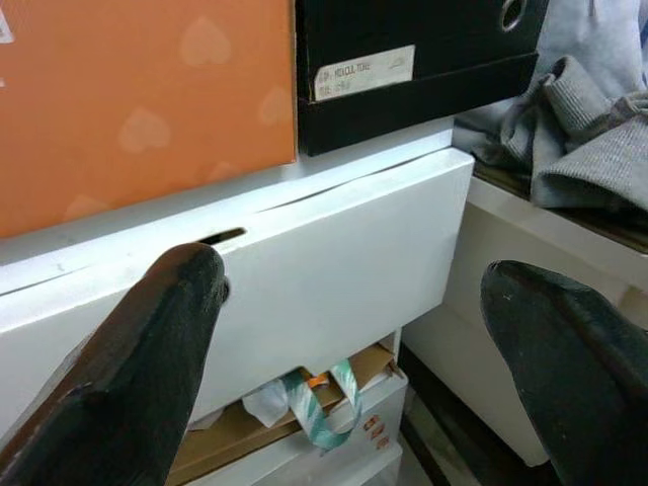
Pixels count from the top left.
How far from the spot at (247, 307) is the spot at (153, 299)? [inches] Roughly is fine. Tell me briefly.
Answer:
Straight-line distance, the spot at (153, 299) to the spot at (247, 307): 7 in.
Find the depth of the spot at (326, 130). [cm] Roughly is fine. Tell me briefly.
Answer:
In this image, the depth of the spot at (326, 130) is roughly 22 cm.
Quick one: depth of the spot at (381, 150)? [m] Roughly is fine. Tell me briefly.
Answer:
From the viewpoint of this photo, the spot at (381, 150) is 0.27 m away.
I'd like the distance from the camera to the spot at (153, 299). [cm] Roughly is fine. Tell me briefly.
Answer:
In camera coordinates, the spot at (153, 299) has a depth of 7 cm.
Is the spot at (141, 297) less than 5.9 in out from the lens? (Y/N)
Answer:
Y
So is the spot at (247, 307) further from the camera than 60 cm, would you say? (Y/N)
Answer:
N
